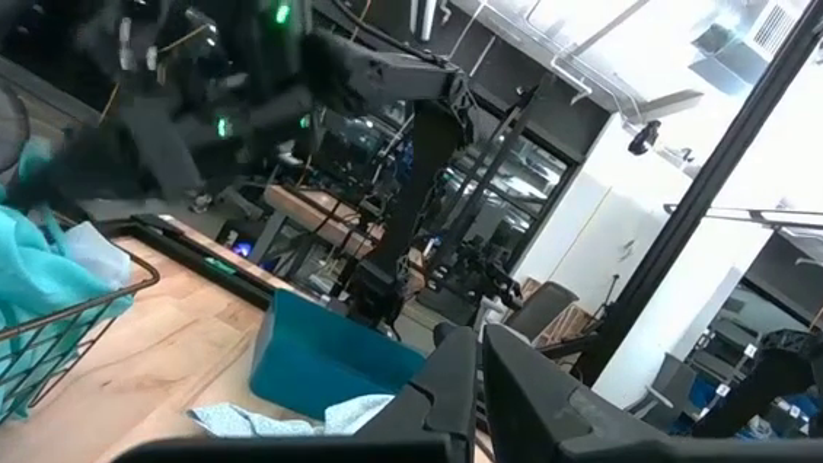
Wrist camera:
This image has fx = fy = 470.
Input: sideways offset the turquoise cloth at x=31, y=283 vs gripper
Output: left: 236 mm
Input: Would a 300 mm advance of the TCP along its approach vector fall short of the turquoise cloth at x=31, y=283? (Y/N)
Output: N
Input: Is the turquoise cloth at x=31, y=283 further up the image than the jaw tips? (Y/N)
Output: Y
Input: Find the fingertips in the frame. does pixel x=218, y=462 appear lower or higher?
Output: lower
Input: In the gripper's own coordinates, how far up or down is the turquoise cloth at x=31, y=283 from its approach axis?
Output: down: 41 mm
